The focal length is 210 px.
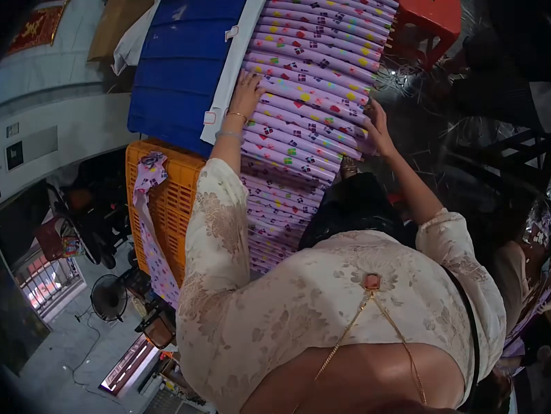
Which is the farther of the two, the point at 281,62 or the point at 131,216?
the point at 131,216

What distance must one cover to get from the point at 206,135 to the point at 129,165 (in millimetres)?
435

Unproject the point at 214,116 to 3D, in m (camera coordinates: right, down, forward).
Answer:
(-0.153, -0.223, 0.473)

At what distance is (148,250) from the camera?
0.699m

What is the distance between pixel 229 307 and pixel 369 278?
16.0 centimetres

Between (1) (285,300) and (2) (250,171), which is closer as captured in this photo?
(1) (285,300)

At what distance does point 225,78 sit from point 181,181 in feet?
1.066

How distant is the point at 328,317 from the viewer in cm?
17.9

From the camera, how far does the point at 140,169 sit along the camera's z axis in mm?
559

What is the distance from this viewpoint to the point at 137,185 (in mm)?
527

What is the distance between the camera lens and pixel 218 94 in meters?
0.445

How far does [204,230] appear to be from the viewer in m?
0.277

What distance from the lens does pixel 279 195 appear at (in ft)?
2.979

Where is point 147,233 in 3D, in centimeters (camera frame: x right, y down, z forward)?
(-45.7, 9.1, 65.2)

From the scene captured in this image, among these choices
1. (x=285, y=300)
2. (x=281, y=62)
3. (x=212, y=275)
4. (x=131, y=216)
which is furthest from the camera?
(x=131, y=216)

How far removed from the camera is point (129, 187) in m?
0.689

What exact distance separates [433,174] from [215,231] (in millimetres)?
1328

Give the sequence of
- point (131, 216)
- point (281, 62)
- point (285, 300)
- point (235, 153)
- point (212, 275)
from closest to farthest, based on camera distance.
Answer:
point (285, 300)
point (212, 275)
point (235, 153)
point (281, 62)
point (131, 216)

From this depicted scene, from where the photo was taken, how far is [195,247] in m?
0.262

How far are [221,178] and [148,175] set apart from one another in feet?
1.153

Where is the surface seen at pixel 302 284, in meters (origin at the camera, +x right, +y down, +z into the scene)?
(0.028, 0.084, 0.218)

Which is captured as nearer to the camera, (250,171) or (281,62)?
(281,62)

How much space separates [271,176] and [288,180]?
7.5cm
